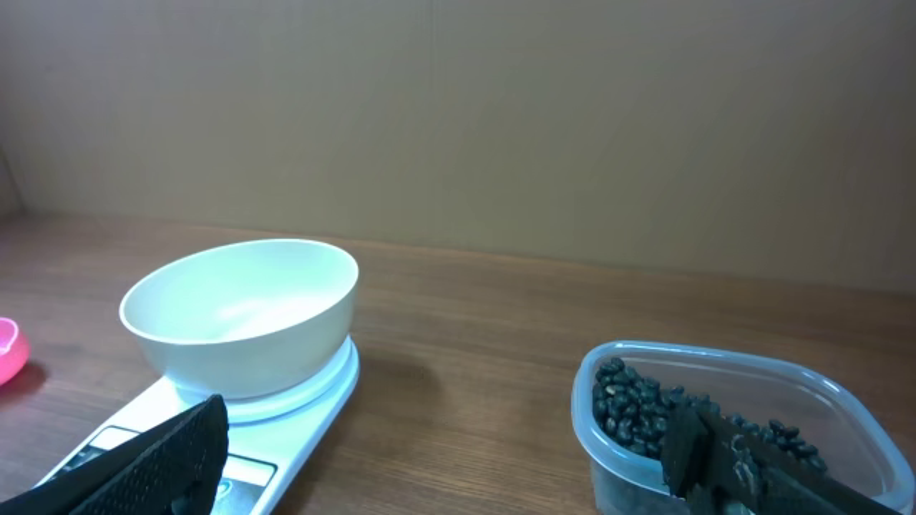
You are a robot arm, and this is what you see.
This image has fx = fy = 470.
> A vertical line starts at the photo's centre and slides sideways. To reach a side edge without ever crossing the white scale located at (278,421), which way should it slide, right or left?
Right
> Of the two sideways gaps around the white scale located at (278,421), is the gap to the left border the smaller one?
Yes
